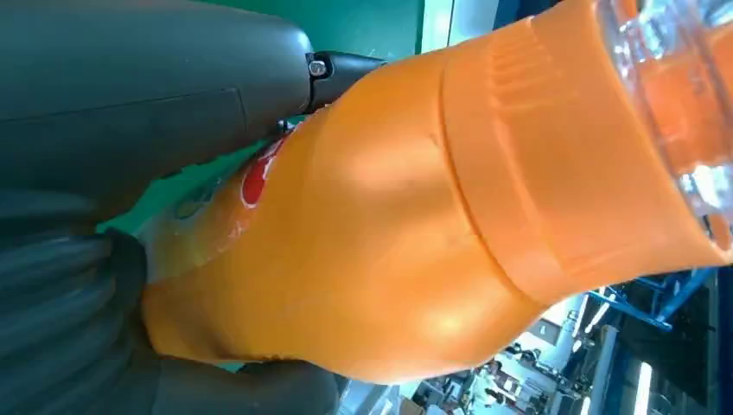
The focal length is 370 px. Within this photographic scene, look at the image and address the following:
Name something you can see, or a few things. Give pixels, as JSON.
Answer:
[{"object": "bottle", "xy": [416, 216]}]

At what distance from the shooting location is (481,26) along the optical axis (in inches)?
35.75

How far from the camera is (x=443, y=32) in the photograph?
74.8 centimetres
